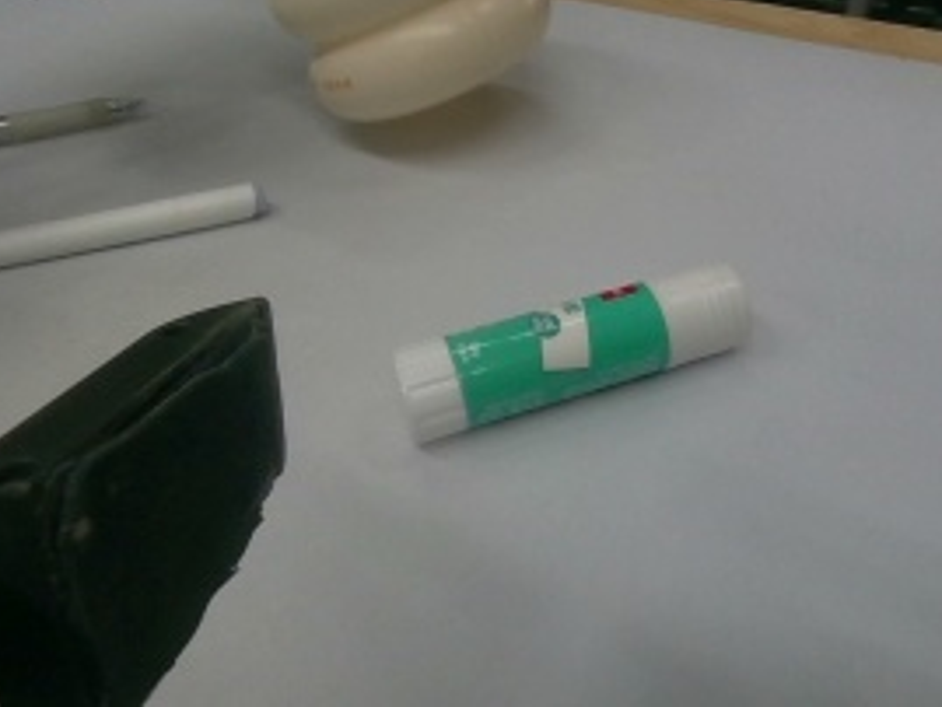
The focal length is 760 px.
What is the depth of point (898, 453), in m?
0.19
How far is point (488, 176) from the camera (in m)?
0.30
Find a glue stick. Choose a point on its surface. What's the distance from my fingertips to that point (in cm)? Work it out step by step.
Where the fingertips would meet: pixel (632, 345), depth ≈ 11.2 cm
Glue stick: pixel (541, 358), depth ≈ 19.3 cm
Forward = object depth - fingertip depth = 19.3 - 11.2 = 8.1 cm
Right of the fingertips ≈ -1.7 cm
Down from the fingertips ≈ 0.9 cm
Straight-line distance = √(forward² + right² + down²) = √(8.1² + (-1.7)² + 0.9²) = 8.3 cm
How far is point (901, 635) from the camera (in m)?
0.16
